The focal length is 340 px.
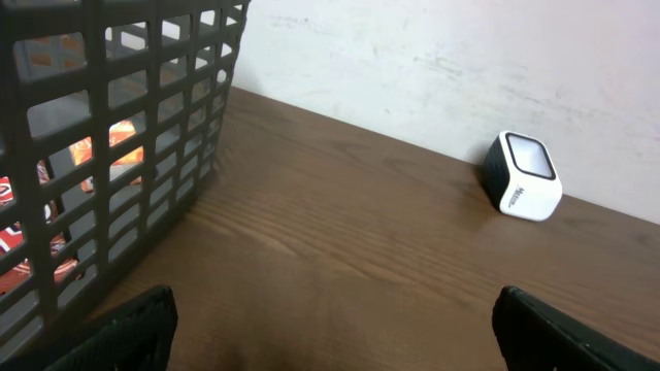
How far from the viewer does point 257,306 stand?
0.881 feet

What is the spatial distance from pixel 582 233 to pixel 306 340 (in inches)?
18.84

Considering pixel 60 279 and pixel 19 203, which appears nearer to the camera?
pixel 19 203

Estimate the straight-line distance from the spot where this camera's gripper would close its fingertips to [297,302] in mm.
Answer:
199

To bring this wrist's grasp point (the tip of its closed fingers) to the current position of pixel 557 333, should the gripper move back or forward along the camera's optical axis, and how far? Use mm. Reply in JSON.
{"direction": "back", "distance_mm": 26}

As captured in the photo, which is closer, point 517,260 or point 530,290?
point 530,290

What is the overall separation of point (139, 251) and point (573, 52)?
2.028 feet

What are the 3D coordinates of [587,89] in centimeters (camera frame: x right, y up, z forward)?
(40.0, 15.2, 51.9)

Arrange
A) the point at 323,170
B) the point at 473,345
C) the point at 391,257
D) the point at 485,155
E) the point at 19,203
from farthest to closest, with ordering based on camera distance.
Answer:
1. the point at 485,155
2. the point at 323,170
3. the point at 391,257
4. the point at 473,345
5. the point at 19,203

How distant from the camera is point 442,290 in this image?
0.34m

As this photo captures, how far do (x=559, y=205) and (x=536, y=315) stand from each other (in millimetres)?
604

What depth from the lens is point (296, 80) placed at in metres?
0.59

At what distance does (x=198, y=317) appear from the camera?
24.8 cm

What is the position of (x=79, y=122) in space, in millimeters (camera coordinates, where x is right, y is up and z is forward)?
(-107, 27, 141)

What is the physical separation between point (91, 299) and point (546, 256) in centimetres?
49.0

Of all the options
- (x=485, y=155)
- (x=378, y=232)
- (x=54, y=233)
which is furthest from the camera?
(x=485, y=155)

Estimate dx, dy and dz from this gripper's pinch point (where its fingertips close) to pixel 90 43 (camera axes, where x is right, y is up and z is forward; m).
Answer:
(-0.090, 0.087, 0.030)

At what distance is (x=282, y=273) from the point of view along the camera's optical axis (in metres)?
0.30

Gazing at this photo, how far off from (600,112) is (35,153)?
0.69 m

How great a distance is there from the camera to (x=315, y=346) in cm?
25.4

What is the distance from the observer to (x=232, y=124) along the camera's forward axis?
0.50 meters

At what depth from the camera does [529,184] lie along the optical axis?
46.5 centimetres

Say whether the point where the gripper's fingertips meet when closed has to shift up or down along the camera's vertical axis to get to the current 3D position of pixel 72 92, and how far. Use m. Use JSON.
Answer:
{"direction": "up", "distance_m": 0.070}

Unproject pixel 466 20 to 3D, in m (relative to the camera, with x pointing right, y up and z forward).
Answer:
(0.201, 0.249, 0.498)

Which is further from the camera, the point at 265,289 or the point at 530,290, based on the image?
the point at 530,290

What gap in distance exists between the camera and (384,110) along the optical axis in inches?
23.40

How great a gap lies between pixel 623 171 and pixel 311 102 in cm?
56.2
